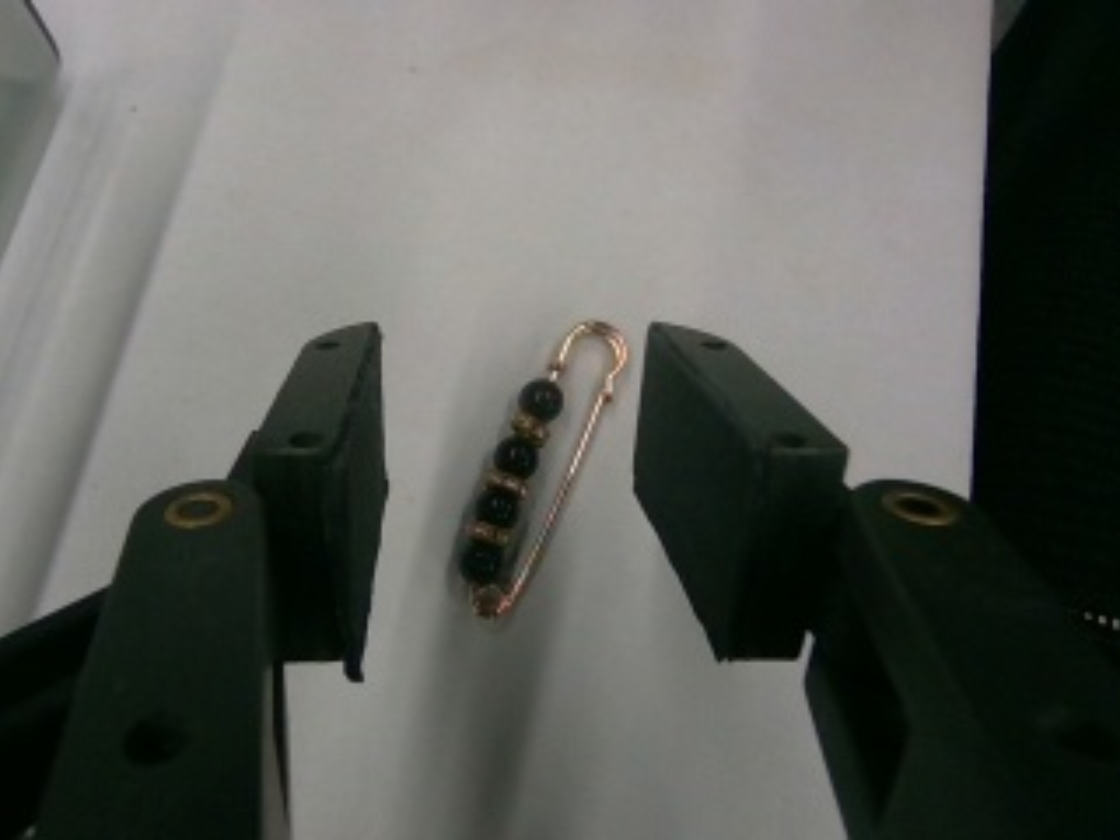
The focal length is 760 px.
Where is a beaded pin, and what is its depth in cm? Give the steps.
Location: (491, 526)
Opposite edges: (474, 609), (596, 323)
Apparent span = sqrt((596 - 474)^2 + (609 - 323)^2) = 311 px
Physical span: about 5.6 cm
Depth = focal length * physical span / apparent span = 760 * 5.6 / 311 = 13.7 cm
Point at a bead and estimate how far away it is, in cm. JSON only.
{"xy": [544, 400], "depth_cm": 13.2}
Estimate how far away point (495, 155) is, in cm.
14.7
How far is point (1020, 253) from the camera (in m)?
0.18
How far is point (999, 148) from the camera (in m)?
0.20
